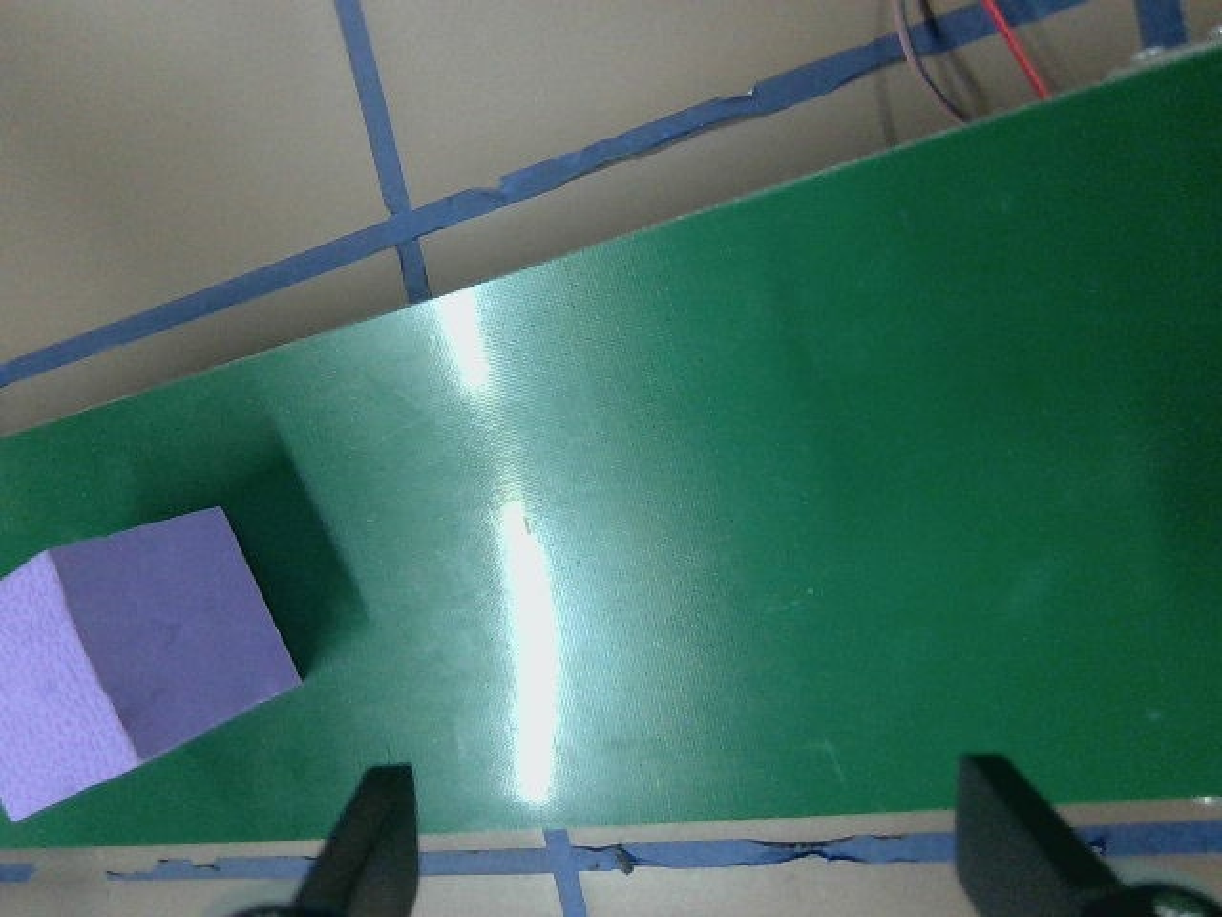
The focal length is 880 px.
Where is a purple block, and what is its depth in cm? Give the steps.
Location: (138, 631)
Edges: (61, 546), (156, 753)
Apparent size = sqrt((156 - 61)^2 + (753 - 546)^2) = 228 px
True size ≈ 5.8 cm
Depth = focal length * true size / apparent size = 880 * 5.8 / 228 = 22.4 cm
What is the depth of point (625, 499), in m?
0.223
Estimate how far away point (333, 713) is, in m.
0.267
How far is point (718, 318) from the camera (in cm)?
20.7
